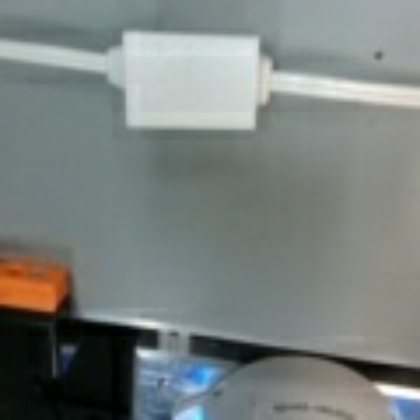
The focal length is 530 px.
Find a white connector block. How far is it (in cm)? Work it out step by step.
Location: (173, 82)
Edges: (127, 80), (257, 80)
Apparent span = 257 - 127 = 130 px
Actual span ≈ 4.3 cm
Depth = focal length × actual span / apparent span = 530 × 4.3 / 130 = 17.5 cm
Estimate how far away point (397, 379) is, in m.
0.379
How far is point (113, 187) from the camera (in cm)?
22.2
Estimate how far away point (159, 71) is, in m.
0.175
